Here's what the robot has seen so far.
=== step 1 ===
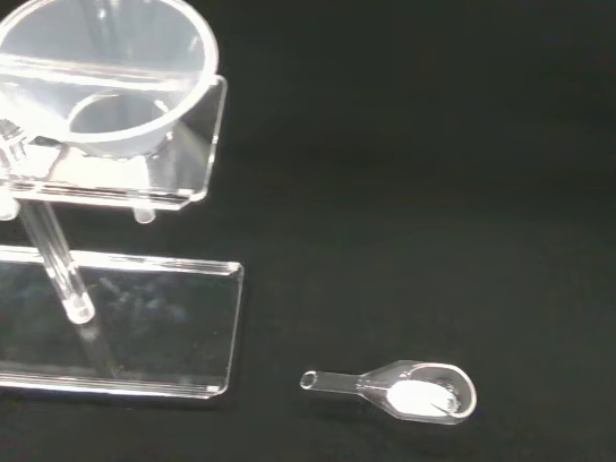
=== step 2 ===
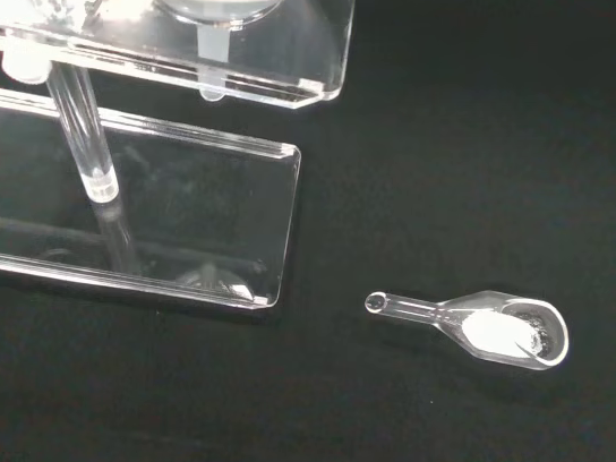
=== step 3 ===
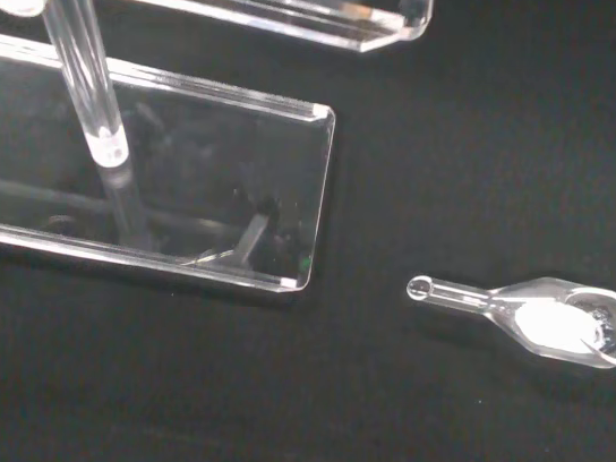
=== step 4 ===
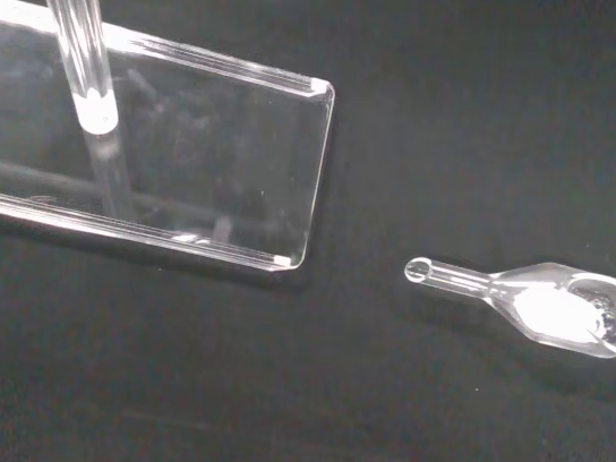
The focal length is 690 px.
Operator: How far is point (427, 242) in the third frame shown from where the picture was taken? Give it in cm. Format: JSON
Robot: {"result_cm": 33.4}
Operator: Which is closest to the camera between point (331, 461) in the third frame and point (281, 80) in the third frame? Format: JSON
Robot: {"result": "point (331, 461) in the third frame"}
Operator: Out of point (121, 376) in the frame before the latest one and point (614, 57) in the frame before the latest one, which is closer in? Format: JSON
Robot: {"result": "point (121, 376) in the frame before the latest one"}
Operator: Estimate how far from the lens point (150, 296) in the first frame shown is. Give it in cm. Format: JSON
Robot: {"result_cm": 47.2}
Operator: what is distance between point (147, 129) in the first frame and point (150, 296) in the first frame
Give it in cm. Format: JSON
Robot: {"result_cm": 22.3}
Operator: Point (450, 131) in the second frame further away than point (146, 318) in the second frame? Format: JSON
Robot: {"result": true}
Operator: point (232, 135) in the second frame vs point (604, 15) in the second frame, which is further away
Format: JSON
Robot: {"result": "point (604, 15) in the second frame"}
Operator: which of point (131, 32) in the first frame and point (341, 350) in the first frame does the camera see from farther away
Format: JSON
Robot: {"result": "point (341, 350) in the first frame"}
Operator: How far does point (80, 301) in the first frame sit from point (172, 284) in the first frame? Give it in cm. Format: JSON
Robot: {"result_cm": 6.3}
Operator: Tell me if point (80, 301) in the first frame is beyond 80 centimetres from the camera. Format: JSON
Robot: {"result": false}
